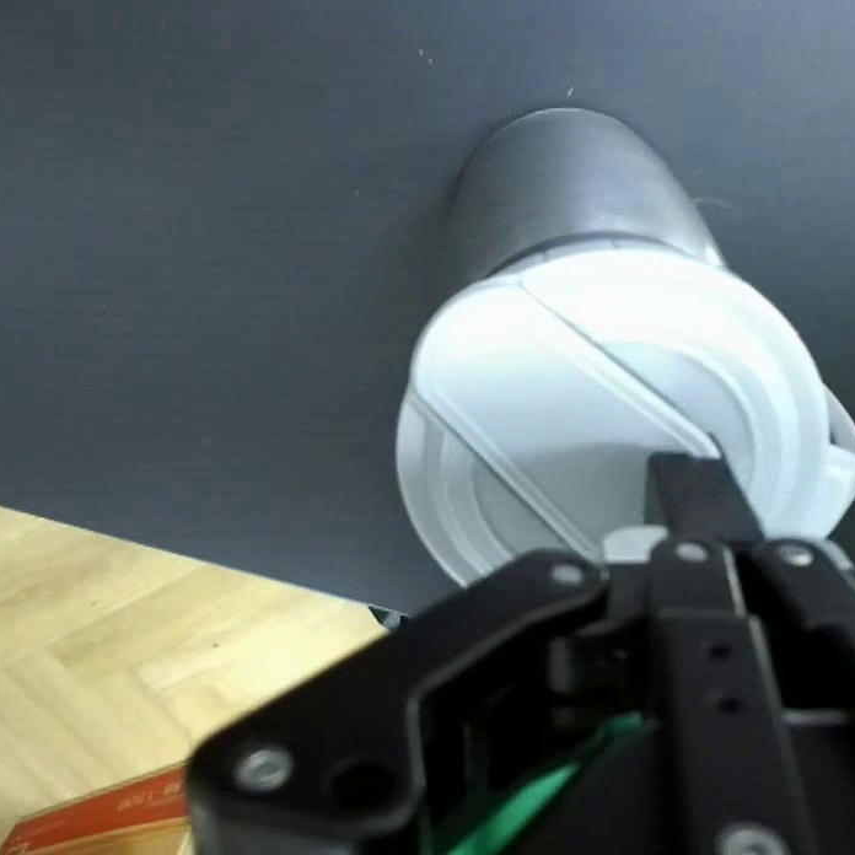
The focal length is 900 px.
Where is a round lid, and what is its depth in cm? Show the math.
Pixel: (605, 359)
Opposite edges: (398, 429), (817, 374)
Span in pixels = sqrt((817 - 398)^2 + (429 - 374)^2) = 423 px
True span: about 8.3 cm
Depth = focal length * true span / span in pixels = 900 * 8.3 / 423 = 17.7 cm
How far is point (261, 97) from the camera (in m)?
0.374
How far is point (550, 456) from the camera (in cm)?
17.5
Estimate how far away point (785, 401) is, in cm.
17.8
